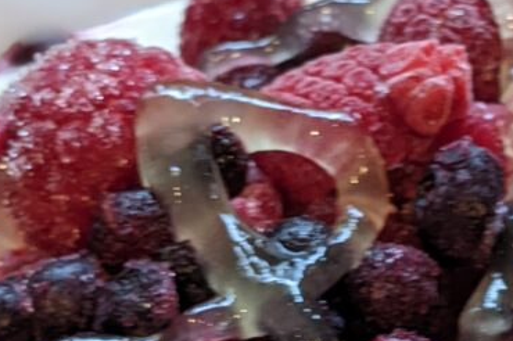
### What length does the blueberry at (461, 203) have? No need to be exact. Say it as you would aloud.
Eleven millimetres

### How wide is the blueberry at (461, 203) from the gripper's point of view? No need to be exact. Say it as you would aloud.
Eight millimetres

